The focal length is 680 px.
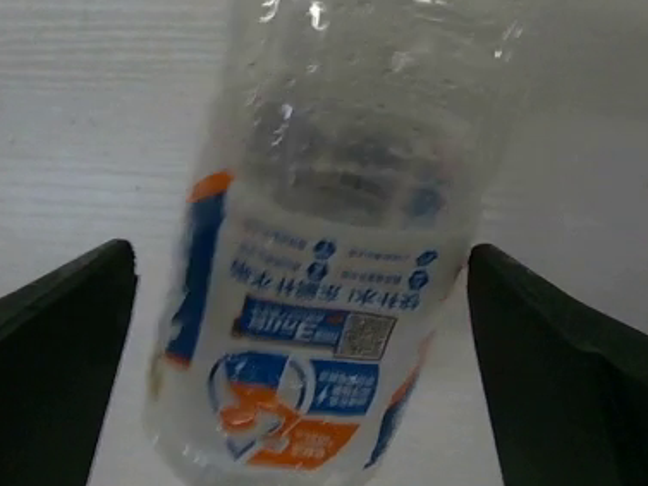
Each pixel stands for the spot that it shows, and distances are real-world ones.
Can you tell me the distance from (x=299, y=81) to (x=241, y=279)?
0.071m

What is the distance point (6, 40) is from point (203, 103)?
6.0 centimetres

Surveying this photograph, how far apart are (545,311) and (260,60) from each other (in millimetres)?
112

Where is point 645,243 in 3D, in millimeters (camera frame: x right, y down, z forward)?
(94, 0, 197)

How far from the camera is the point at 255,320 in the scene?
14.0cm

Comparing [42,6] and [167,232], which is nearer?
[42,6]

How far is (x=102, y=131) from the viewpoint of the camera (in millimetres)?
198

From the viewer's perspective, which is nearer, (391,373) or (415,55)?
(391,373)

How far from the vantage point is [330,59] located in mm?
180

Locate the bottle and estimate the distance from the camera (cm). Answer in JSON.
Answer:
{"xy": [344, 193], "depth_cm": 13.1}

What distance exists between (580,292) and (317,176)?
11.4 centimetres

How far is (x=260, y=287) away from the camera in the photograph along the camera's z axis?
0.447 feet

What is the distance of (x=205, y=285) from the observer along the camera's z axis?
138 millimetres

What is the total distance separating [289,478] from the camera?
0.536 feet

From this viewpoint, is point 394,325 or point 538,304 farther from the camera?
point 394,325

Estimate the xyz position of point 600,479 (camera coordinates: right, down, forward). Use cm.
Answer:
(3.2, 2.7, 8.0)

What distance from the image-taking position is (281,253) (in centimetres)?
13.3

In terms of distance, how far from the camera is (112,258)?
135 mm
